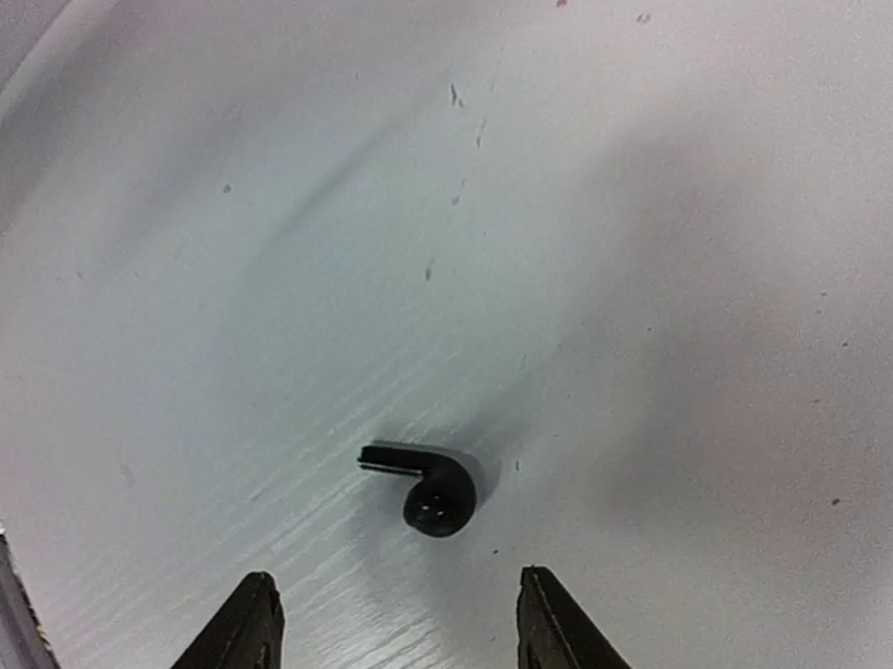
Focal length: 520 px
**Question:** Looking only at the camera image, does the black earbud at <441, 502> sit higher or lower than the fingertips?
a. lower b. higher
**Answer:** b

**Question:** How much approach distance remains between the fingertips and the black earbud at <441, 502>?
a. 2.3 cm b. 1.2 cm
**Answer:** a

